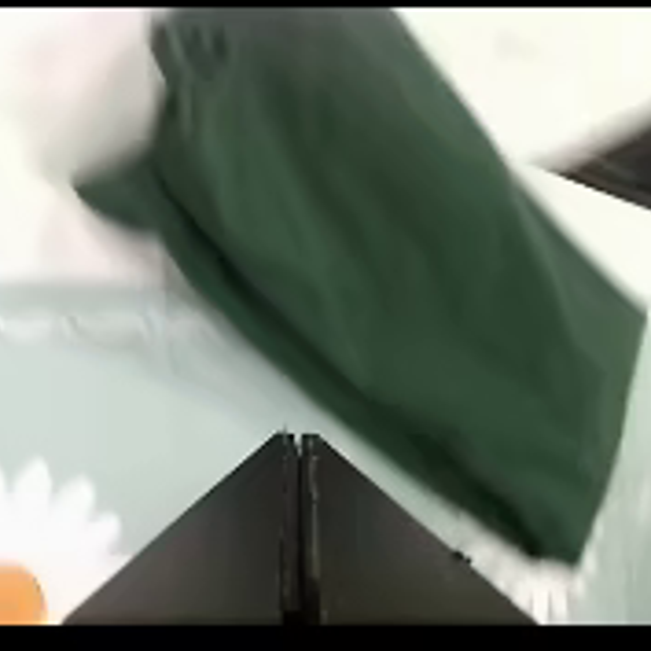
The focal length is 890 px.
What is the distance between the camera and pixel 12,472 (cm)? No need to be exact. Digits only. 36
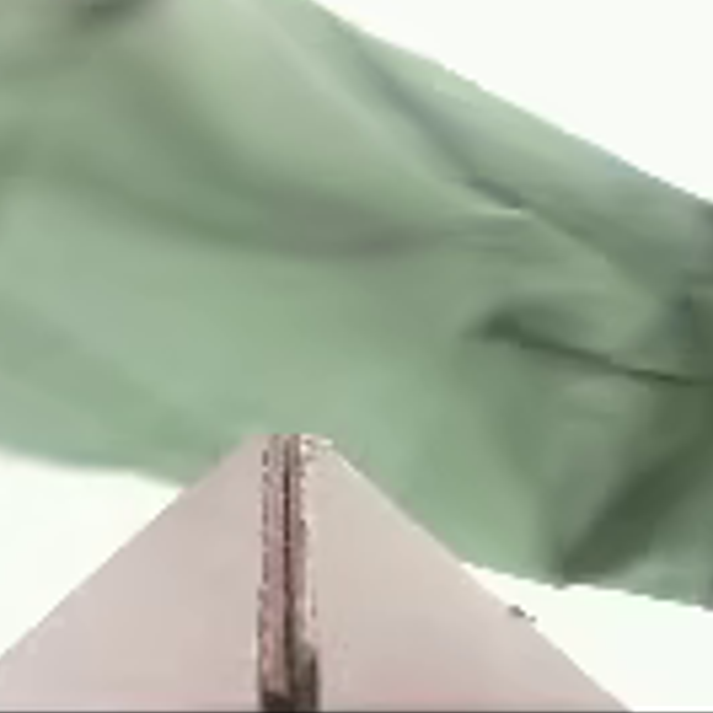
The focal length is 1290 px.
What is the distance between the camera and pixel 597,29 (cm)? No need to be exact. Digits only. 51
